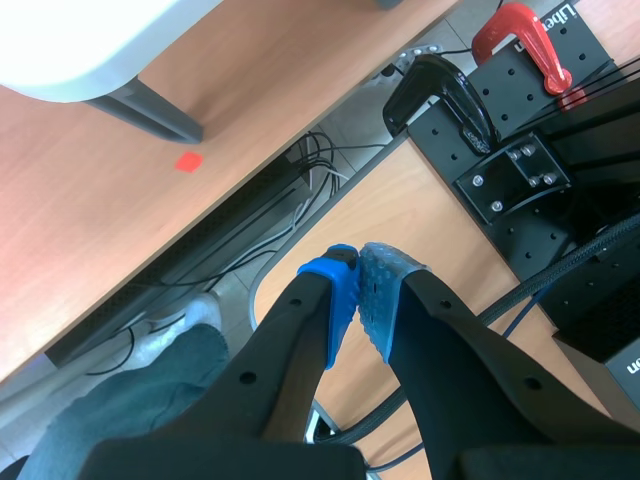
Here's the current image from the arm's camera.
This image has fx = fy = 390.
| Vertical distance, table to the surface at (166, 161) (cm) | 0.0 |
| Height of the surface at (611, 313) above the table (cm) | 6.3 |
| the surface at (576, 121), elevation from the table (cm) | 13.3 |
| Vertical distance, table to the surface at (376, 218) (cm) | 2.2 |
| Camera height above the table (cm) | 41.0 |
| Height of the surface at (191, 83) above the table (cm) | 0.0 |
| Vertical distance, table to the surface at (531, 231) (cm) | 3.6 |
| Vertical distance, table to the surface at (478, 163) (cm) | 4.2 |
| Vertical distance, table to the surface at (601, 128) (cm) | 15.2 |
